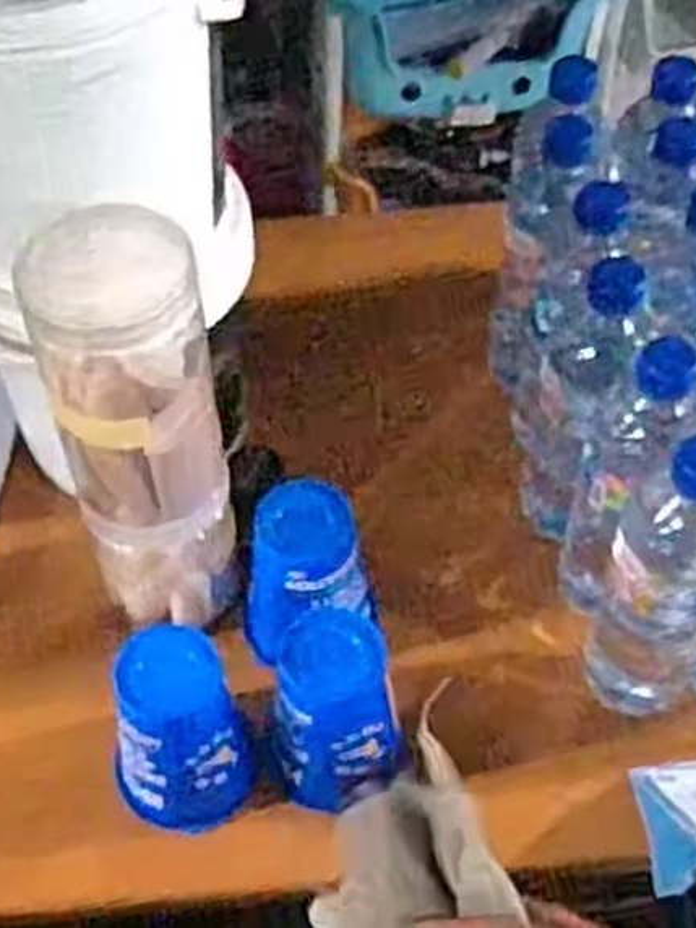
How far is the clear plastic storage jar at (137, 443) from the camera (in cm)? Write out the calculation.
Endpoints: (87, 207), (193, 626)
Actual span: about 24.3 cm
Apparent span = sqrt((193 - 87)^2 + (626 - 207)^2) = 432 px
Focal length: about 1200 px
Depth = focal length * actual span / apparent span = 1200 * 24.3 / 432 = 67.5 cm
